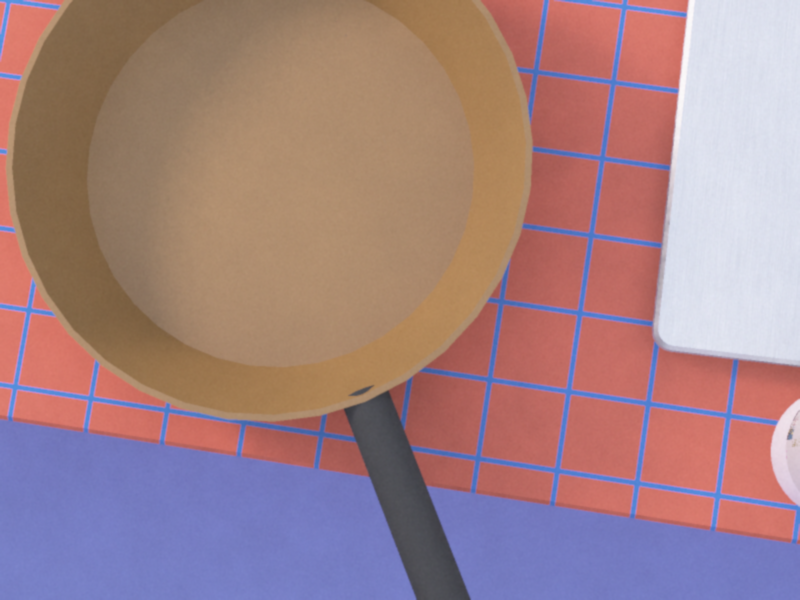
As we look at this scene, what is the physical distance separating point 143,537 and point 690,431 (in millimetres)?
733

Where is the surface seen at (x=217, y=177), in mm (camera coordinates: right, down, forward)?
(-87, -59, 776)

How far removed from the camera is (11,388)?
2.543ft

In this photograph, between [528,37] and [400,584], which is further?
[400,584]

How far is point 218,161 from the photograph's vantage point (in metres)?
0.776

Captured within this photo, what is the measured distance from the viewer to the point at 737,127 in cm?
75.3

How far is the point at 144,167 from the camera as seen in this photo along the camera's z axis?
778 mm

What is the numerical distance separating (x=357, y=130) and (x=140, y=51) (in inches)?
4.45

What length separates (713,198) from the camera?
0.750m

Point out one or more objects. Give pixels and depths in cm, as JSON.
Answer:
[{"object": "pan", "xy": [276, 208], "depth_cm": 77.2}]

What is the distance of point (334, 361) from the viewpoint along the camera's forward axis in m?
0.759

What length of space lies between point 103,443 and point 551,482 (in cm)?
71.5

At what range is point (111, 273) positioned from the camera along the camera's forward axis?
773 mm

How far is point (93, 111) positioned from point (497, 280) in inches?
8.50

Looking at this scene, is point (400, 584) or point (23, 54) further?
point (400, 584)

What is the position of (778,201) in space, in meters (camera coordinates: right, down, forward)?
(0.174, -0.045, 0.748)

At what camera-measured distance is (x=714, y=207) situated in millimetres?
749
